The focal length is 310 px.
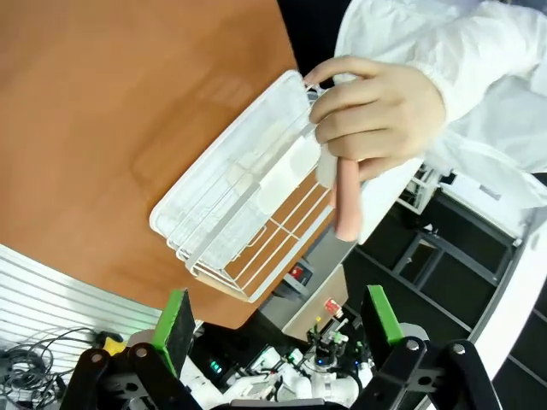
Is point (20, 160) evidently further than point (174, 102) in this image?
No

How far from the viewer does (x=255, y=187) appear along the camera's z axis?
1.564 feet

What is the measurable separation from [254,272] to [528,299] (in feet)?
17.58

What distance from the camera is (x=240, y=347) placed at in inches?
75.41

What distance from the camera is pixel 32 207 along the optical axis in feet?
1.12

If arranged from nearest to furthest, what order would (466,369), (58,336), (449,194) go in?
1. (466,369)
2. (58,336)
3. (449,194)

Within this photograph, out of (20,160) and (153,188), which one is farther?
(153,188)

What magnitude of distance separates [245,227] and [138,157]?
36.8 cm

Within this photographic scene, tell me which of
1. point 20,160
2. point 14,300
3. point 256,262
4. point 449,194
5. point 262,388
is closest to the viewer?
point 20,160

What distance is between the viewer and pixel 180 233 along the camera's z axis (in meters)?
0.59

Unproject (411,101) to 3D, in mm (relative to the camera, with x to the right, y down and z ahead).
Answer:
(132, -104, 264)

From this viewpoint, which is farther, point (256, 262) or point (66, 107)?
point (256, 262)

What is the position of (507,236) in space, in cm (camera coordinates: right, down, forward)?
(424.1, 48.1, 447.6)

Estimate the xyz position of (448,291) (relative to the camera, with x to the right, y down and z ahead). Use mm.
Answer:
(2867, 1344, 4401)

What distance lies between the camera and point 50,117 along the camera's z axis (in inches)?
12.07

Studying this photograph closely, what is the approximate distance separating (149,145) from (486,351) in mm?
5320

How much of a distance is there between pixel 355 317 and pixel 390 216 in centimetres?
188.1

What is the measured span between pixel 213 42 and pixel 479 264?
5.53 m

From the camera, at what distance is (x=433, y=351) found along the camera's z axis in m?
0.09

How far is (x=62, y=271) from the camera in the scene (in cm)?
42.7

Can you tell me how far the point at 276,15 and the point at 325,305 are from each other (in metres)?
2.11

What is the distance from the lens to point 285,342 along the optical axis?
2.17m

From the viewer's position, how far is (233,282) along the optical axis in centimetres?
84.2
